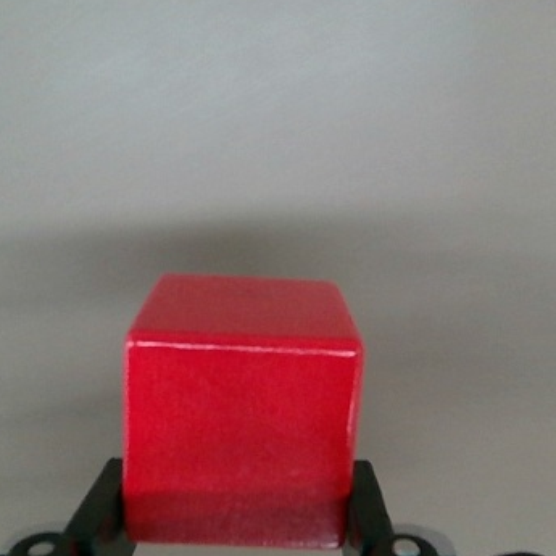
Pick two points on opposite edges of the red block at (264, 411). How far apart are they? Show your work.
True size ≈ 4.9 cm
Edges: (125, 406), (357, 415)
Size in pixels = √((357 − 125)² + (415 − 406)²) = 232 px
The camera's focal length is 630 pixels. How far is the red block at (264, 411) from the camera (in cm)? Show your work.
Distance = focal length × true size ÷ size in pixels = 630 × 4.9 ÷ 232 = 13.3 cm
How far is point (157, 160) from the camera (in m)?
0.234
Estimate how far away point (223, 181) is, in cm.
23.7
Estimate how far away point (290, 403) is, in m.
0.132
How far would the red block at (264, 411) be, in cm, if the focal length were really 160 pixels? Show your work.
Distance = focal length × true size ÷ size in pixels = 160 × 4.9 ÷ 232 = 3.4 cm
